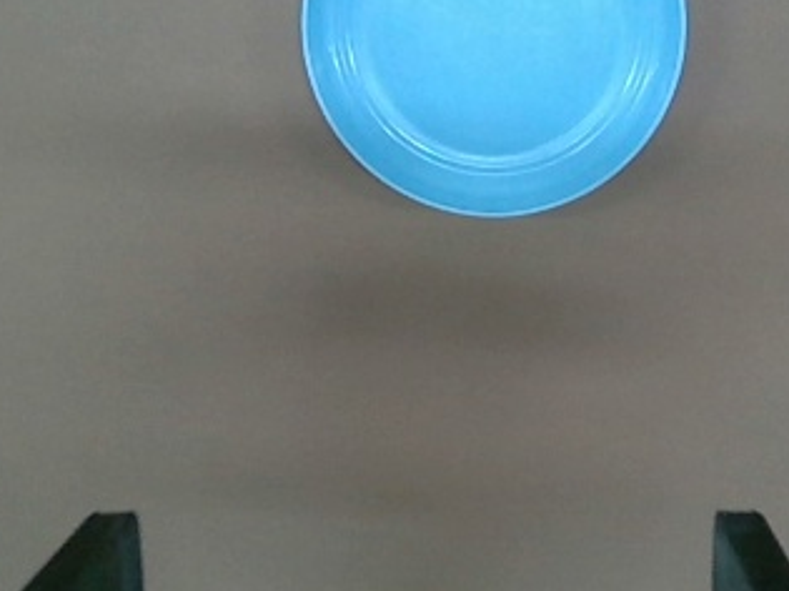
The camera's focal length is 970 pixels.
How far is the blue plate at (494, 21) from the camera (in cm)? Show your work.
Real size: about 19.8 cm
Edge pixels: (301, 25), (687, 25)
Apparent size = 687 - 301 = 386 px
Depth = focal length * real size / apparent size = 970 * 19.8 / 386 = 49.8 cm
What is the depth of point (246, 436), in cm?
57.1
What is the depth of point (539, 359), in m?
0.563
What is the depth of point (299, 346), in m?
0.559
